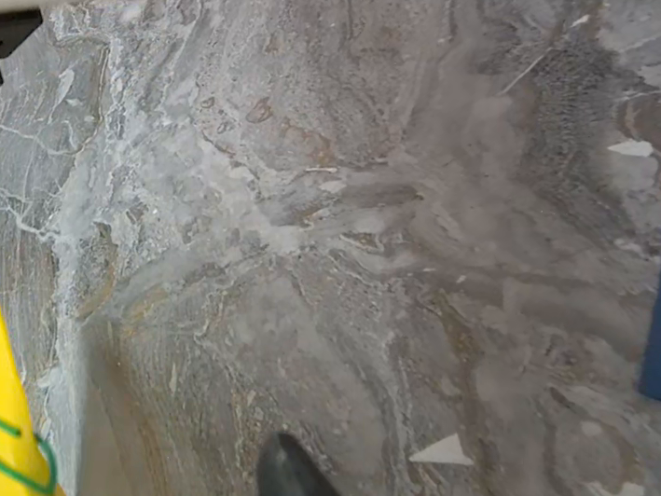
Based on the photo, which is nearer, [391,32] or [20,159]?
[391,32]

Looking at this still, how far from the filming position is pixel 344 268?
308 mm

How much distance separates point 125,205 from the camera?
0.352 metres

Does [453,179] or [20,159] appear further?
[20,159]

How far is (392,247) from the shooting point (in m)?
0.307

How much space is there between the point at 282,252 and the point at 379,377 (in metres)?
0.067

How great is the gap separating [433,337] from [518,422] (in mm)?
37

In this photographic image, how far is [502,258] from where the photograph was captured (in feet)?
0.968

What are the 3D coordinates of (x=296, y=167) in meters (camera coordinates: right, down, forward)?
(-0.018, -0.038, 0.333)

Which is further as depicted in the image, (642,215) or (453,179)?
(453,179)

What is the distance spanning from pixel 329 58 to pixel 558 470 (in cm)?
19.6

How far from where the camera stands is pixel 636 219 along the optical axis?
289 mm

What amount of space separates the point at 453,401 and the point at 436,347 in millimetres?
19

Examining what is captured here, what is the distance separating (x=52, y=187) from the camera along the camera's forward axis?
0.374 m

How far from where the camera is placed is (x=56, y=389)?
12.61 inches

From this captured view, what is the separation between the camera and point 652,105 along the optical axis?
0.303 meters

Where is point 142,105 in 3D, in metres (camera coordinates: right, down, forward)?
(-0.114, -0.081, 0.377)

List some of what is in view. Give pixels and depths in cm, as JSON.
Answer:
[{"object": "green paperclip", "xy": [16, 452], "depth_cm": 11.0}]
